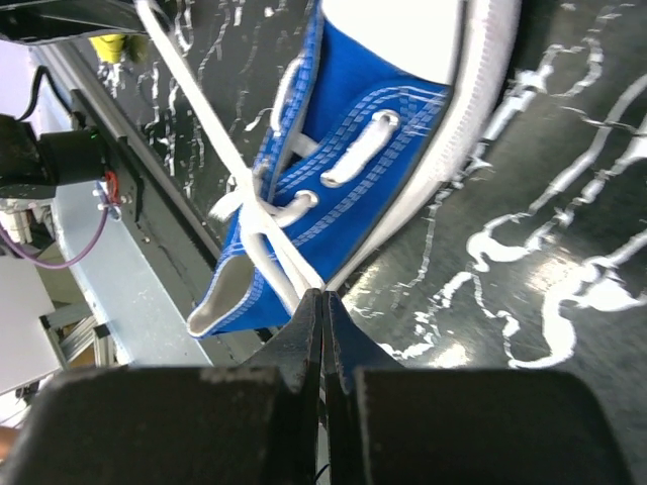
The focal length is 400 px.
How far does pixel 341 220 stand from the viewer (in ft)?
0.612

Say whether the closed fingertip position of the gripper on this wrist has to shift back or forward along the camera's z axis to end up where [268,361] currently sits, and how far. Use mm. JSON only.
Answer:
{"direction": "back", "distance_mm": 68}

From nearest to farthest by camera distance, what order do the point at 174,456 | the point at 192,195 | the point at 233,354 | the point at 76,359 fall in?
the point at 174,456 < the point at 192,195 < the point at 233,354 < the point at 76,359

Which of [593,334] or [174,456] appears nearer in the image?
[174,456]

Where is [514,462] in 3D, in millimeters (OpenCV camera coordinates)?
(14, 16, 30)

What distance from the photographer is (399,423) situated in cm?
3.1

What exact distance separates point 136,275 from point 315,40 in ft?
1.654

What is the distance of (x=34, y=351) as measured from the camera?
2077 mm

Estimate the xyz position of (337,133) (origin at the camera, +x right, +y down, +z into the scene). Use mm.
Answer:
(4, -45, 158)

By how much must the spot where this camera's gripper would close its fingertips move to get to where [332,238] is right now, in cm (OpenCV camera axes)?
(0.4, -2.3, 4.6)

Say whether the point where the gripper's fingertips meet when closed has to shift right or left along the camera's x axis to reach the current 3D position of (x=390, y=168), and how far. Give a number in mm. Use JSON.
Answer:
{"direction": "right", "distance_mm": 29}

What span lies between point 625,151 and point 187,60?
0.305 metres

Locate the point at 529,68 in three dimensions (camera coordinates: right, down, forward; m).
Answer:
(0.077, -0.068, 0.150)

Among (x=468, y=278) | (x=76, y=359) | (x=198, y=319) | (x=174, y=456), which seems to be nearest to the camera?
(x=174, y=456)

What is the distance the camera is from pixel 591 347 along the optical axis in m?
0.162

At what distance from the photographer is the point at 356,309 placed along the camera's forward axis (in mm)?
259

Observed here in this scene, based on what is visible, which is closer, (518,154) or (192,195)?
(518,154)

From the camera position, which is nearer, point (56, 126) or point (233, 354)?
point (233, 354)

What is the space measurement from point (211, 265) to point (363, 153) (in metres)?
0.274

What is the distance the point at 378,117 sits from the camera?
0.153 metres

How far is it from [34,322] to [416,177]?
259.5cm

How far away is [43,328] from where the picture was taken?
2.159 metres

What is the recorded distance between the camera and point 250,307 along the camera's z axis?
234 mm

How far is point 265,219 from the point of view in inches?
6.61

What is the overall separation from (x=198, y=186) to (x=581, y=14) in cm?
31.1

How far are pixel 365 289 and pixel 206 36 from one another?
0.218m

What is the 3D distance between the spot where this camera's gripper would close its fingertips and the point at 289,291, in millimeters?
38
